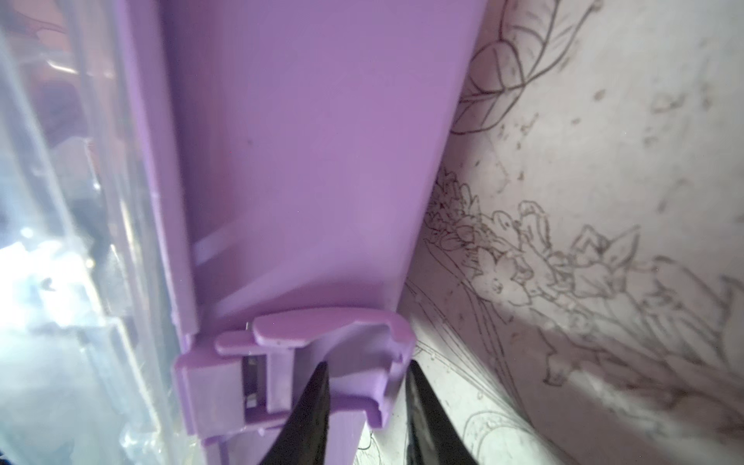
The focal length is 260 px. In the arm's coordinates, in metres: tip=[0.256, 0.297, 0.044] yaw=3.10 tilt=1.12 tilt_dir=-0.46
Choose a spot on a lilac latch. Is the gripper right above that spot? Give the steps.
Lilac latch: pixel (321, 326)
Spot straight below the gripper: (367, 377)
Gap right in the image: about 0.007 m (as if seen from straight overhead; perspective puts the point's pixel left of the landing spot)
Gap up in the image: about 0.024 m
Image right, in the arm's axes = (cos(yaw), sin(yaw)) = (cos(3.10), sin(3.10)) = (-0.999, 0.042)
Image up, in the arm's axes = (-sin(yaw), cos(yaw)) = (-0.042, -0.999)
Move = gap right * image right + gap up * image up = 0.007 * (-0.999, 0.042) + 0.024 * (-0.042, -0.999) = (-0.008, -0.024) m
Goal = tip + move = (0.256, 0.297) + (-0.008, -0.024) = (0.248, 0.273) m
Length of the move = sqrt((-0.008)^2 + (-0.024)^2) = 0.025 m
Lined up (within 0.02 m)? 0.025 >= 0.02, so no
